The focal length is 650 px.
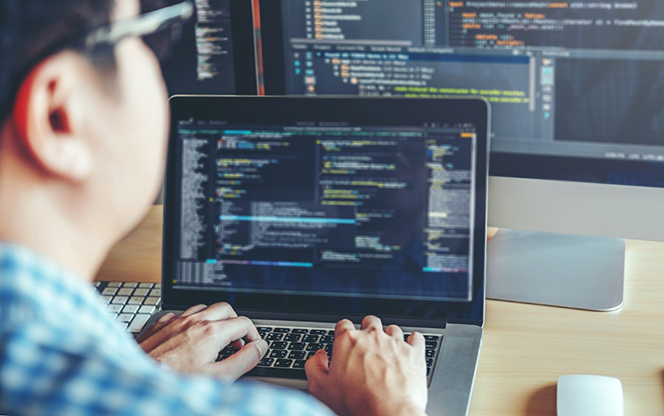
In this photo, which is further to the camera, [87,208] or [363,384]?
[363,384]

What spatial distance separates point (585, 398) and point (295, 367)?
11.4 inches

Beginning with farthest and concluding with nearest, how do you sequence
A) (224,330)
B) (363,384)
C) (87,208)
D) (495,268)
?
1. (495,268)
2. (224,330)
3. (363,384)
4. (87,208)

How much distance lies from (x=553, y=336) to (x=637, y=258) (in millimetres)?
269

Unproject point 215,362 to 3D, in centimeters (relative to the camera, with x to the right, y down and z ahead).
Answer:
(-12, 16, 69)

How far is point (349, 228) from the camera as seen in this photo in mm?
788

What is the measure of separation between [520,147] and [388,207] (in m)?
0.19

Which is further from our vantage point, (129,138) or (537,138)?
(537,138)

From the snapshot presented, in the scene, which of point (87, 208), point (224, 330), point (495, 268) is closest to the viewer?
point (87, 208)

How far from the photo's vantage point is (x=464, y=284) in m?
0.77

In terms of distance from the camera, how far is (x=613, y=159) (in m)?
0.77

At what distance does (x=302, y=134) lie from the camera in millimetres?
790

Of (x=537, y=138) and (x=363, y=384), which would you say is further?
(x=537, y=138)

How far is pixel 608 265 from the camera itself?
0.89m

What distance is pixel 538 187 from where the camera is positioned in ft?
2.66

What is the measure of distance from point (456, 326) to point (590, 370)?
0.15 meters

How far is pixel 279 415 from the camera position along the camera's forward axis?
34 centimetres

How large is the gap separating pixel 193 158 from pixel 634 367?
22.1 inches

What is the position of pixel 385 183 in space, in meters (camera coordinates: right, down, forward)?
(0.06, -0.03, 0.78)

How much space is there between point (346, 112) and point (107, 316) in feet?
1.52

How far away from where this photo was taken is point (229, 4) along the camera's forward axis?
0.88 m

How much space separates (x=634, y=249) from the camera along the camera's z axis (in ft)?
3.17

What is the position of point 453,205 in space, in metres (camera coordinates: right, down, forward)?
(0.14, 0.00, 0.77)
